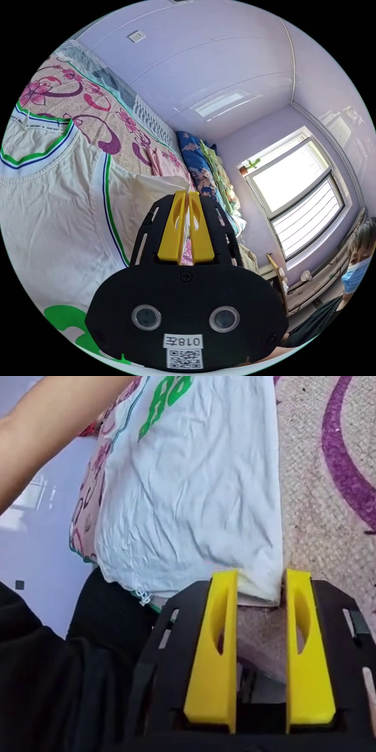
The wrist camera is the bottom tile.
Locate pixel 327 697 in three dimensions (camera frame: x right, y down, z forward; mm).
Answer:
(37, 38, 53)

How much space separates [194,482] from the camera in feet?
0.88

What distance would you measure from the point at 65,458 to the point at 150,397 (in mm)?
2167

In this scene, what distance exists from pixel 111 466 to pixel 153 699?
662 millimetres

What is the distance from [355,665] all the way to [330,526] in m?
0.10

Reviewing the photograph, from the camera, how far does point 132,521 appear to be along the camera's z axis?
403 millimetres

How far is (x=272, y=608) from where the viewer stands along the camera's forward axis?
174 mm

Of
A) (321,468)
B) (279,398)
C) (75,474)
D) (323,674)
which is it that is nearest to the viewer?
(323,674)

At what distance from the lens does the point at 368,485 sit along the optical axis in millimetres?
114

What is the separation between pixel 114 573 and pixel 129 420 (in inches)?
17.17

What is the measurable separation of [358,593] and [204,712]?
0.363 feet

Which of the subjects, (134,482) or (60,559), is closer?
(134,482)

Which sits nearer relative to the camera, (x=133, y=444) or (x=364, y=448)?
(x=364, y=448)

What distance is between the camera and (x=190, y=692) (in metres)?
0.07

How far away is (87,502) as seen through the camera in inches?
30.38

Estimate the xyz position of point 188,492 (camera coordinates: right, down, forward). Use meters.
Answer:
(-0.002, -0.081, 0.274)

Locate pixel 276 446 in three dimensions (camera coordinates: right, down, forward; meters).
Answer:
(0.070, -0.103, 0.183)

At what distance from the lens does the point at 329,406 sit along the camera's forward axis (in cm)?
14.7

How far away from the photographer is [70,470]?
227.8 centimetres

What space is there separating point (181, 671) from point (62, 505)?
8.736ft

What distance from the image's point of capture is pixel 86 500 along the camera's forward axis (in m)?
0.80

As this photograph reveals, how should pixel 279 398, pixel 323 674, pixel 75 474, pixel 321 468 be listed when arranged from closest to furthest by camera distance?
1. pixel 323 674
2. pixel 321 468
3. pixel 279 398
4. pixel 75 474

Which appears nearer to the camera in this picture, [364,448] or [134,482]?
[364,448]
